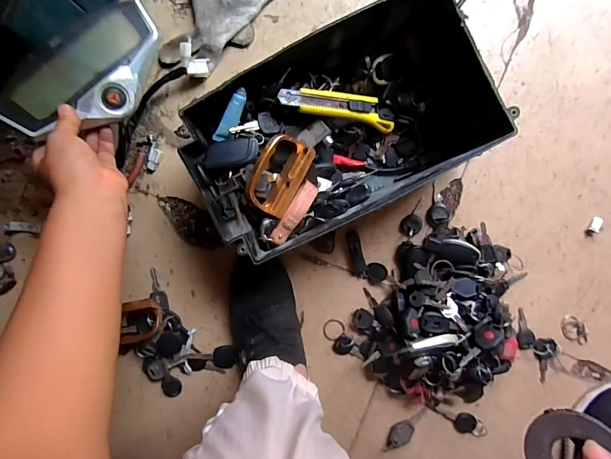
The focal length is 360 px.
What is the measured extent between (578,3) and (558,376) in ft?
1.758

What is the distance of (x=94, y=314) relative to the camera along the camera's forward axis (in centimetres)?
29.1

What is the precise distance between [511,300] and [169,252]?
0.512 m

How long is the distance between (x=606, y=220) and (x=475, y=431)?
363mm

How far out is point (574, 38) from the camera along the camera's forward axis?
0.525 m

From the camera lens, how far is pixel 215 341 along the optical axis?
1.794 ft

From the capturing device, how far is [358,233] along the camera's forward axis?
53.6 cm

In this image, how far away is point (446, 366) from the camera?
0.472 m

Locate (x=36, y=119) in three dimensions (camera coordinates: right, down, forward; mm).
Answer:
(-293, -120, 387)

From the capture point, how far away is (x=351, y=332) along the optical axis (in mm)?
542

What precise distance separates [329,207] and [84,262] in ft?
0.902

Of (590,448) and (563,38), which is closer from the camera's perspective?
(590,448)

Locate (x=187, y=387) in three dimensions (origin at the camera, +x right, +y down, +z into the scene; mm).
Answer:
(-181, 240, 550)

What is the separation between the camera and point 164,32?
525mm

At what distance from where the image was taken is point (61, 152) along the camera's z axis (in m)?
0.331

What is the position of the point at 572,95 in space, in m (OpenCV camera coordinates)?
(0.379, -0.191, 0.527)

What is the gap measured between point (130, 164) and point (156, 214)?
0.082 meters

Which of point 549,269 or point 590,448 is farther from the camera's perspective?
point 549,269

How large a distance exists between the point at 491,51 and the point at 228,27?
0.375m

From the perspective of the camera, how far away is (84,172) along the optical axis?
1.088ft

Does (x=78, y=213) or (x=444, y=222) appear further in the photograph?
(x=444, y=222)
